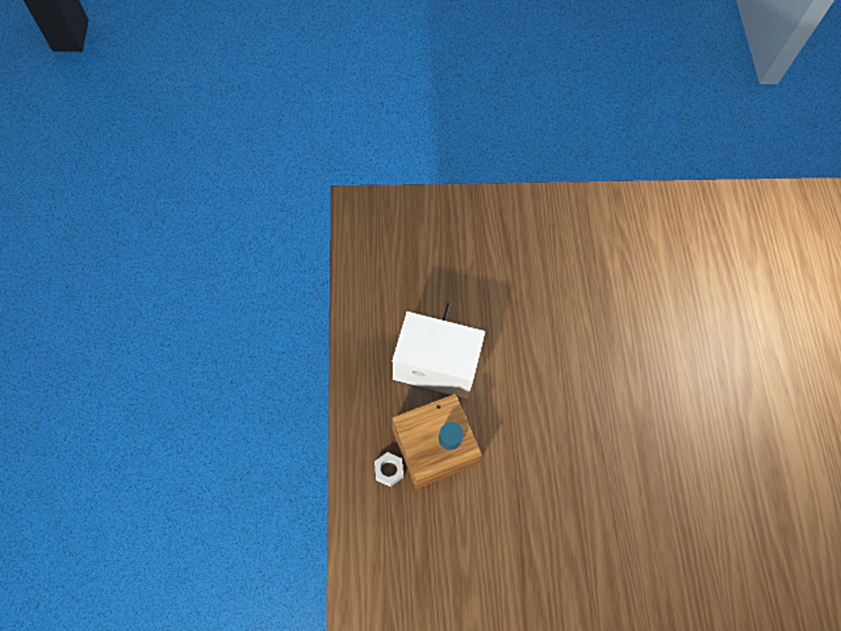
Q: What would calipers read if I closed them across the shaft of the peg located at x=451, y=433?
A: 3.2 cm
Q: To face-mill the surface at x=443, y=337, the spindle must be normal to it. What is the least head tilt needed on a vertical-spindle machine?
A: 0°
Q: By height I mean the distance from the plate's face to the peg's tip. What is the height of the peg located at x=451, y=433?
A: 2.8 cm
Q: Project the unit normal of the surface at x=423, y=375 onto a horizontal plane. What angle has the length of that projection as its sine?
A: 89°
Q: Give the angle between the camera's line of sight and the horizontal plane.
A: 66°
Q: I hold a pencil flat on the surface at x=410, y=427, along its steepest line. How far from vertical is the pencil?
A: 90°
